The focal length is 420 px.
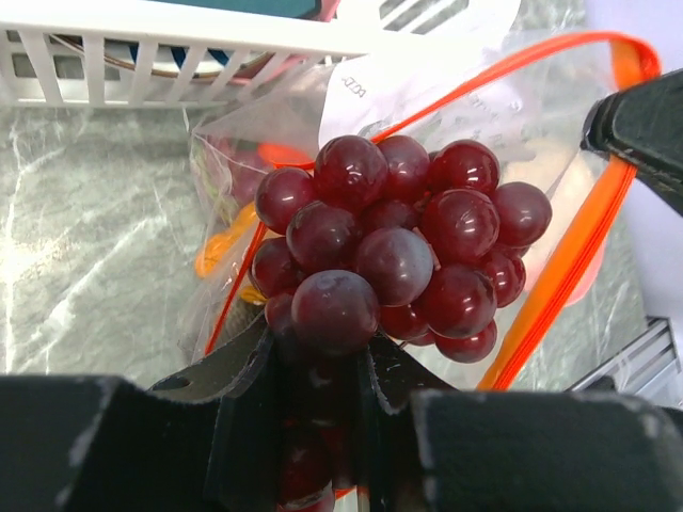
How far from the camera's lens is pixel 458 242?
111mm

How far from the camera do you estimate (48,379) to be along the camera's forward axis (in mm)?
34

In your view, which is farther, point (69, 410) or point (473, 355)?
point (473, 355)

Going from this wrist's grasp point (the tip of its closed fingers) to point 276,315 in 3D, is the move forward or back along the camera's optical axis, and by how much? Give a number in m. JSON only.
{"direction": "back", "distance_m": 0.039}

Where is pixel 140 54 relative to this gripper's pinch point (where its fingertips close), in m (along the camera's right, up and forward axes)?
(-0.088, 0.114, 0.045)

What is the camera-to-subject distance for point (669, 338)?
66.3 centimetres

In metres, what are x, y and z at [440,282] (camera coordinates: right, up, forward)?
(0.027, -0.006, 0.112)

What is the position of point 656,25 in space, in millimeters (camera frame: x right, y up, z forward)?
(434, 320, 567)

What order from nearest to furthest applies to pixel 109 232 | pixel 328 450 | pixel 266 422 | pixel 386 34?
pixel 266 422 → pixel 328 450 → pixel 386 34 → pixel 109 232

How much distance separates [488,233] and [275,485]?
81 mm

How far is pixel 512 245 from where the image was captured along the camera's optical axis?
123 mm

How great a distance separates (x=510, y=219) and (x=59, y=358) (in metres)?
0.283

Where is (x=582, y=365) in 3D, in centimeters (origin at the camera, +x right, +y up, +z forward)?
(32.0, -14.1, 54.6)

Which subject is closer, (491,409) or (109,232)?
(491,409)

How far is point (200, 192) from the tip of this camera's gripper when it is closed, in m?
0.206

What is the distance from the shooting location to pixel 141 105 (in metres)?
0.277

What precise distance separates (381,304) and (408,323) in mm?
15

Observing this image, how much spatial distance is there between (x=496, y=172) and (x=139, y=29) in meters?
0.138

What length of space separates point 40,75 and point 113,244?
0.371 ft

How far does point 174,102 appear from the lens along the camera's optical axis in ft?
0.927

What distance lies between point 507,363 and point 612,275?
1.866 feet

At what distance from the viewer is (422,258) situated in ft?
0.349

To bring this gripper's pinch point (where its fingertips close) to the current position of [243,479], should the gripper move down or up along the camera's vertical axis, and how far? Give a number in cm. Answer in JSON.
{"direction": "down", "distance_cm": 1.7}

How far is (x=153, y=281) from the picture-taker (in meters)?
0.296

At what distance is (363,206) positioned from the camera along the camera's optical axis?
121mm

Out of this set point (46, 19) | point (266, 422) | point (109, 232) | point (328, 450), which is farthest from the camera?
point (109, 232)

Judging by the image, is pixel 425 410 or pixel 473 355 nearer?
pixel 425 410
